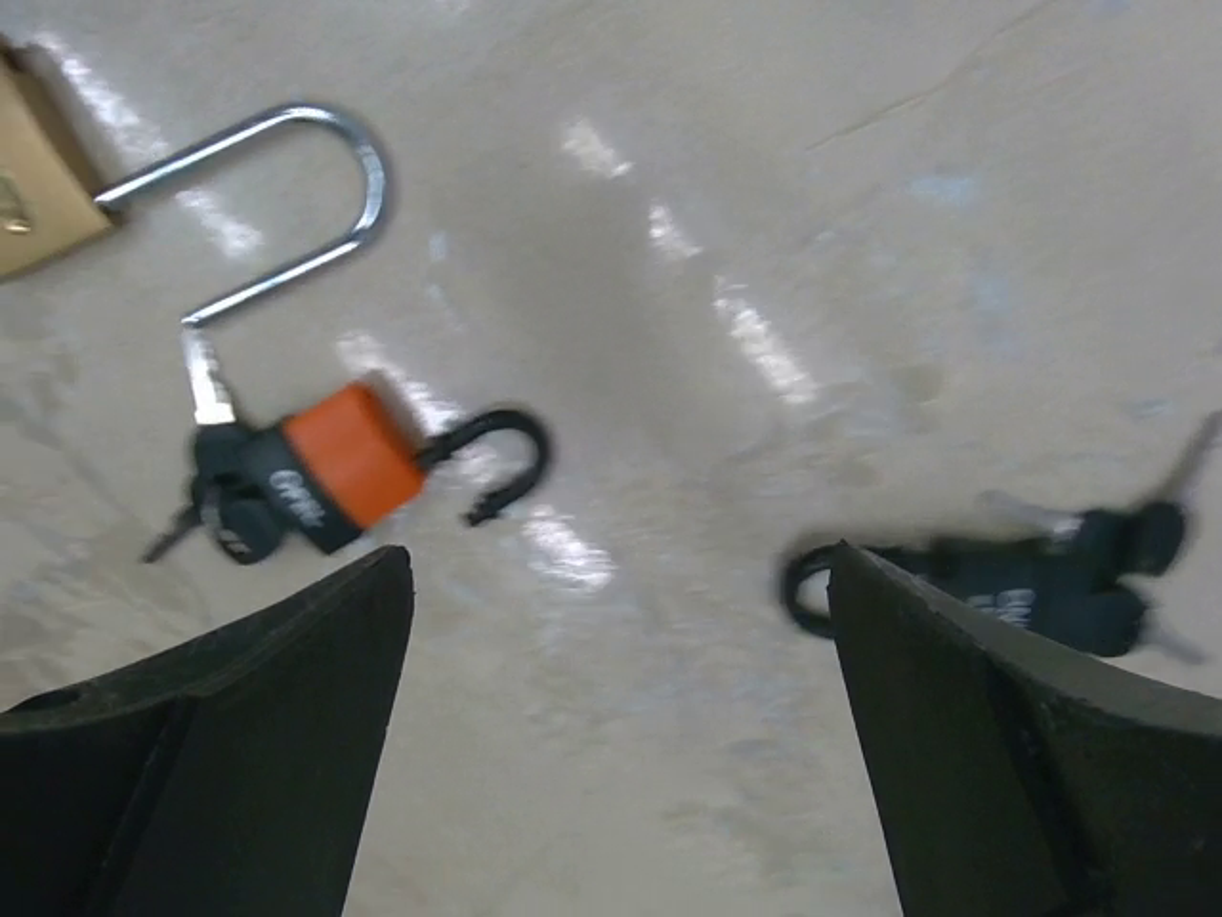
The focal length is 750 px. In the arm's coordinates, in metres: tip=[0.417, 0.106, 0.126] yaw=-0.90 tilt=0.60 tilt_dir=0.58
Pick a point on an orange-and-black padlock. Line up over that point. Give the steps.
Orange-and-black padlock: pixel (337, 467)
Going straight down, the gripper lands at: (604, 432)
Offset right in the image ≈ -0.085 m
Offset up in the image ≈ -0.005 m
Image right, in the arm's axes = (cos(yaw), sin(yaw)) = (cos(-0.90), sin(-0.90)) = (0.622, -0.783)
Image up, in the arm's axes = (-sin(yaw), cos(yaw)) = (0.783, 0.622)
Move = offset right · image right + offset up · image up = -0.085 · (0.622, -0.783) + (-0.005) · (0.783, 0.622) = (-0.057, 0.063) m
Target = tip + move = (0.417, 0.106) + (-0.057, 0.063) = (0.360, 0.169) m
Length of the move = √((-0.057)² + 0.063²) = 0.085 m
Lined up before moving (within 0.02 m)? 0.085 ≥ 0.02, so no
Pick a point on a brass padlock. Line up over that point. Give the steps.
Brass padlock: pixel (58, 205)
Going straight down, the gripper lands at: (604, 432)
Offset right in the image ≈ -0.158 m
Offset up in the image ≈ 0.073 m
Image right, in the arm's axes = (cos(yaw), sin(yaw)) = (cos(-0.90), sin(-0.90)) = (0.622, -0.783)
Image up, in the arm's axes = (-sin(yaw), cos(yaw)) = (0.783, 0.622)
Move = offset right · image right + offset up · image up = -0.158 · (0.622, -0.783) + 0.073 · (0.783, 0.622) = (-0.041, 0.169) m
Target = tip + move = (0.417, 0.106) + (-0.041, 0.169) = (0.376, 0.275) m
Length of the move = √((-0.041)² + 0.169²) = 0.174 m
Lined up before moving (within 0.02 m)? 0.174 ≥ 0.02, so no
